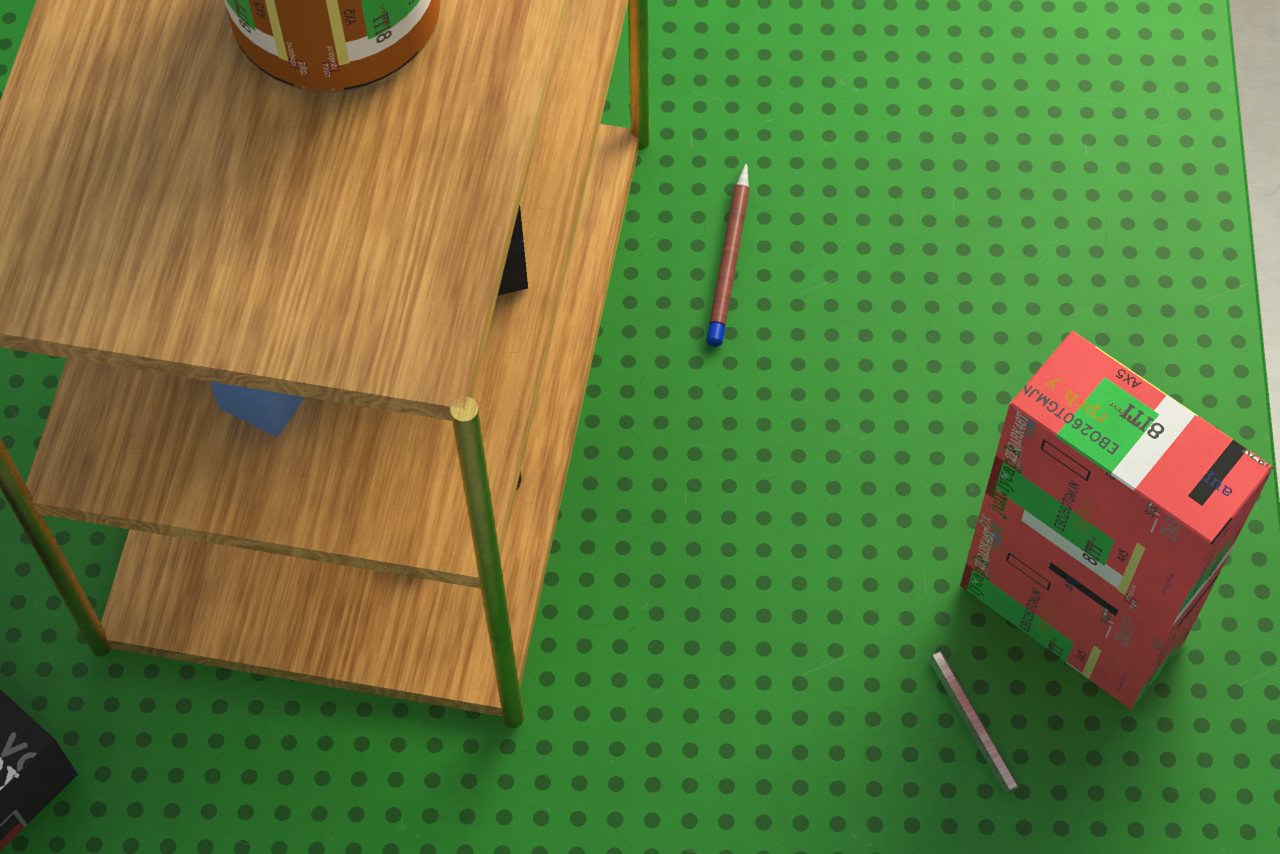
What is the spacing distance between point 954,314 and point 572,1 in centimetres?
24.0

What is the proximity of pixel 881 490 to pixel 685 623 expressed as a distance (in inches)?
4.29

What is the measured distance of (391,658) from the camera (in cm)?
106.9

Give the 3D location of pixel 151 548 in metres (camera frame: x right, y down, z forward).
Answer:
(-0.215, 0.053, 1.093)

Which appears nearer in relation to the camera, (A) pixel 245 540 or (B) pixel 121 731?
(A) pixel 245 540

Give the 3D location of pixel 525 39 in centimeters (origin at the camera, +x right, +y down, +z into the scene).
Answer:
(-4.0, -13.6, 87.0)

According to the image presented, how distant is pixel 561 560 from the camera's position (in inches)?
43.32

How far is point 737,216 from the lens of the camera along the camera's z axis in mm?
1170

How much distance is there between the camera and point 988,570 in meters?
1.06

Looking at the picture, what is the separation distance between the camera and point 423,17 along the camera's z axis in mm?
851

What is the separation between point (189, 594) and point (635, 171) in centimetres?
29.6

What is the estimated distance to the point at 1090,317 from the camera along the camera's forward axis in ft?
3.78

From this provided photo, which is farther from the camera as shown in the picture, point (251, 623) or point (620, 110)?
point (620, 110)

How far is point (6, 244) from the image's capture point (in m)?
0.83

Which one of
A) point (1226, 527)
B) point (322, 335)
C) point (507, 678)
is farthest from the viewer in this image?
point (507, 678)

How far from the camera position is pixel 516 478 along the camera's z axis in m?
0.95

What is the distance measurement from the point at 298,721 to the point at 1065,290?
405mm
